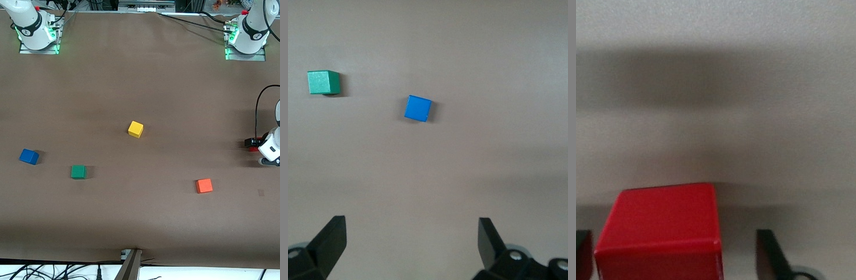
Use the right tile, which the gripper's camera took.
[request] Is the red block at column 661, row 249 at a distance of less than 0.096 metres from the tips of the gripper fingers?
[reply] Yes
